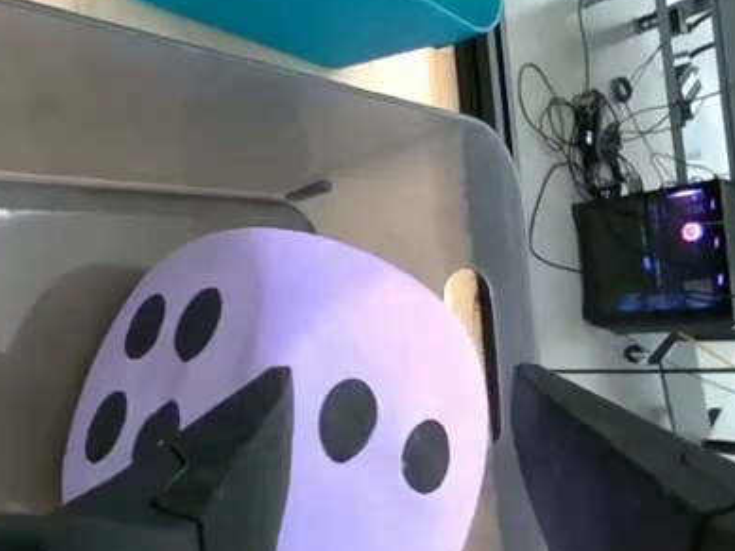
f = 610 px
### Quick one: depth of the point at x=197, y=70? Answer in centimetres. Number only.
20.6

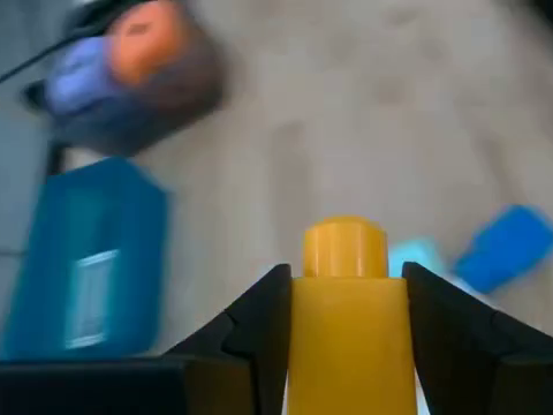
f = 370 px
### Quick one: depth of the yellow brick at x=347, y=317? Answer in centimetres. Number only.
8.7

